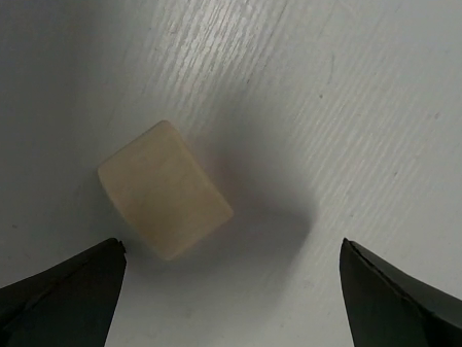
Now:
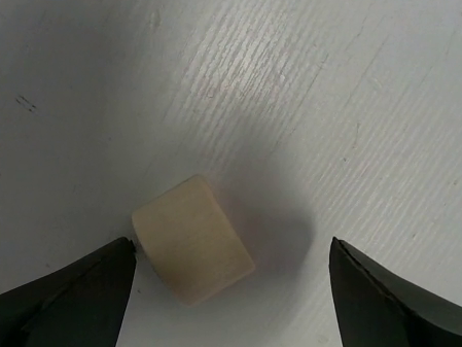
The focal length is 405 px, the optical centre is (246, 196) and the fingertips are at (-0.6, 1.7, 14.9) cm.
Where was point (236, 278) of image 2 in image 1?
[213, 226]
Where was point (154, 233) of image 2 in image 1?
[122, 183]
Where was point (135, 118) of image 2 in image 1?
[92, 60]
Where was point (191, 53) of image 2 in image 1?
out of view
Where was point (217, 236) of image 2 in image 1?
[189, 183]
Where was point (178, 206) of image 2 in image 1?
[146, 154]
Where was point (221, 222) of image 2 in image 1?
[193, 169]
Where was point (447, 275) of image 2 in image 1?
[430, 213]
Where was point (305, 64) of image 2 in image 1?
out of view
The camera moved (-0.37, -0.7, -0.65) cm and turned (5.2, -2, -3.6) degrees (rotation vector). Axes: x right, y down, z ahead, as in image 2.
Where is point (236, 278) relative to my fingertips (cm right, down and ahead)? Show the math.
In image 1: (213, 226)
Lens distortion: small
With the camera's turn undone = (213, 226) rotated by (-5.2, 2, 3.6) degrees = (224, 261)
Parallax in y = 261 - 278 = -17 px
Pixels from centre = 261 - 196 = 65 px
Depth = (focal length * move down - pixels from centre * move ahead) / parallax = (405 * (-0.7) - 65 * (-0.65)) / (-17) = (-283.5 - (-42.25)) / (-17) = -241.25 / (-17) = 14.2 cm
Right of the camera = (x - centre x) * depth / focal length = (236 - 246) * 14.2 / 405 = -0.4 cm
Down from the camera = (y - centre y) * depth / focal length = (278 - 196) * 14.2 / 405 = 2.9 cm
From the fingertips = (right, down, depth) - fingertips = (-0.4, 2.9, 14.2) - (-0.6, 1.7, 14.9) = (0.2, 1.2, -0.7) cm
Would closing now pinch that exact spot? yes
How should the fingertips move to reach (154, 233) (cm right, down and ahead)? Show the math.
In image 1: (122, 183)
Lens distortion: small
With the camera's turn undone = (122, 183) rotated by (-5.2, 2, 3.6) degrees = (137, 212)
Parallax in y = 212 - 233 = -21 px
Pixels from centre = 212 - 196 = 16 px
Depth = (focal length * move down - pixels from centre * move ahead) / parallax = (405 * (-0.7) - 16 * (-0.65)) / (-21) = (-283.5 - (-10.4)) / (-21) = -273.1 / (-21) = 13.0 cm
Right of the camera = (x - centre x) * depth / focal length = (154 - 246) * 13.0 / 405 = -3.0 cm
Down from the camera = (y - centre y) * depth / focal length = (233 - 196) * 13.0 / 405 = 1.2 cm
From the fingertips = (right, down, depth) - fingertips = (-3.0, 1.2, 13.0) - (-0.6, 1.7, 14.9) = (-2.4, -0.5, -1.9) cm
Would closing now pinch that exact spot? maybe
